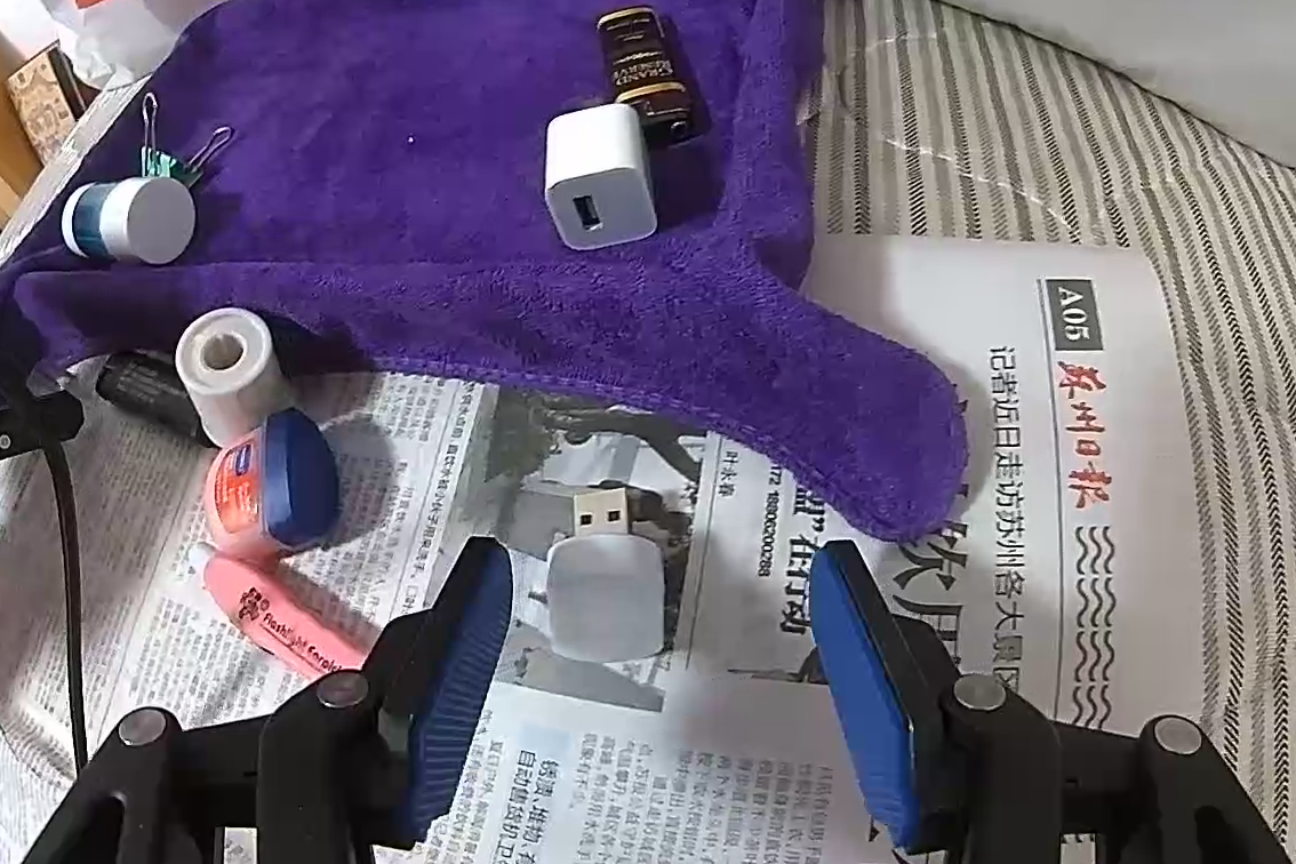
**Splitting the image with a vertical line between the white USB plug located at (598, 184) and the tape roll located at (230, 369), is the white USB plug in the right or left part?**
right

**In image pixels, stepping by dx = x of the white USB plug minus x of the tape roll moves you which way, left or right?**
right

